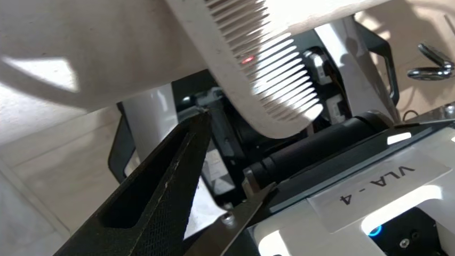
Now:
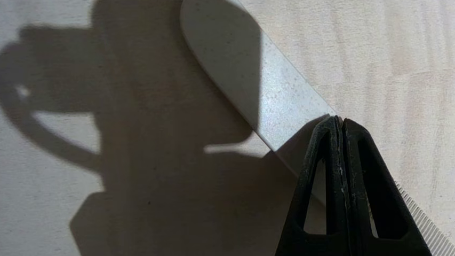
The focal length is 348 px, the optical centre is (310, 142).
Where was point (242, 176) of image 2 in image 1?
out of view
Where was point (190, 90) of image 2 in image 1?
out of view
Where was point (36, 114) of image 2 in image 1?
out of view
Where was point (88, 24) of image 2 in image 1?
out of view
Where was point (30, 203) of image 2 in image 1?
out of view
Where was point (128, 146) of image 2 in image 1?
out of view
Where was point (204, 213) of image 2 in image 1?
out of view
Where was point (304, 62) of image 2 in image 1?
out of view
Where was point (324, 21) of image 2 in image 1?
out of view
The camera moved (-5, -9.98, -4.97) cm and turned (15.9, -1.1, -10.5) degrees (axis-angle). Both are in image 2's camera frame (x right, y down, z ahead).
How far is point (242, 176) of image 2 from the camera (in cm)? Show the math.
Same point in image 1: out of view, so can't triangulate
Estimated depth ~ 12.3 cm
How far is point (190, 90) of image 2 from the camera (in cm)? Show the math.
Same point in image 1: out of view, so can't triangulate
Estimated depth ~ 11.2 cm
